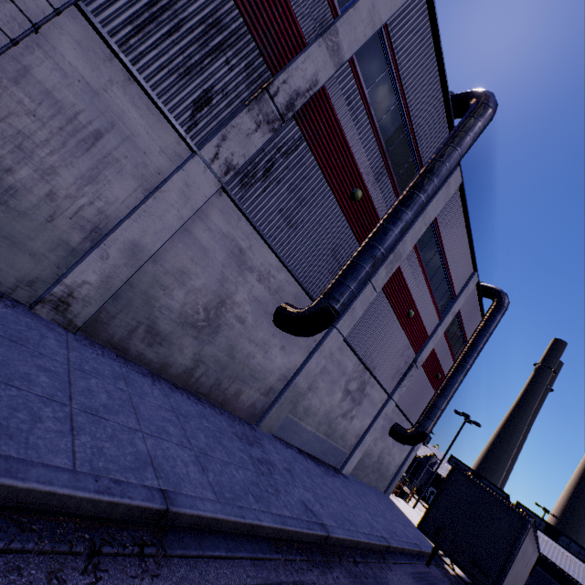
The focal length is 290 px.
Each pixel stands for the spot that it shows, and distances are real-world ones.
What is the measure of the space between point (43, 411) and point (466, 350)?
70.0ft

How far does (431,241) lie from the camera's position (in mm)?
15258

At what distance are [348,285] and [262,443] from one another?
594 cm

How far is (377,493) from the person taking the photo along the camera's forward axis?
62.3ft

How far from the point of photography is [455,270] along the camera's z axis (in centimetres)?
1764

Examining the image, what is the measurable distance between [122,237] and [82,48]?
137 inches

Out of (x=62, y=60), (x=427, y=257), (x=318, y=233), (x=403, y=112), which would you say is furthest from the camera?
(x=427, y=257)

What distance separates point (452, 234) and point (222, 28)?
1425 centimetres

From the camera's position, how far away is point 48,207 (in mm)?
5812

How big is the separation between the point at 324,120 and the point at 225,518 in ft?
33.3

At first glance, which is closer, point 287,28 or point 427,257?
point 287,28

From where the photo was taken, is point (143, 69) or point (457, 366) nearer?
point (143, 69)

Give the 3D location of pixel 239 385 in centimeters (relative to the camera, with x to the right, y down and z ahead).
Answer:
(-182, 321, 1012)

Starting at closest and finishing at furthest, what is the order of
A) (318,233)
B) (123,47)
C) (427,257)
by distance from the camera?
(123,47) < (318,233) < (427,257)

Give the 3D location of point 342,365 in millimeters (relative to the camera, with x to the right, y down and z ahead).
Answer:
(2293, 3344, 13461)

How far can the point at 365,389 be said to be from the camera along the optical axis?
15367mm

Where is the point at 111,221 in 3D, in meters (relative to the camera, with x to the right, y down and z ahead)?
(-4.03, -1.57, 6.50)

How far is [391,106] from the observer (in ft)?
35.2

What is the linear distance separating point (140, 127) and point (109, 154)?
0.90m

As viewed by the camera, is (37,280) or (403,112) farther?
(403,112)

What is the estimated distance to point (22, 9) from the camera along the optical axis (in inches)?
192

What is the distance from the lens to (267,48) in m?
7.41

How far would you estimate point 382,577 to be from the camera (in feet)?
26.2
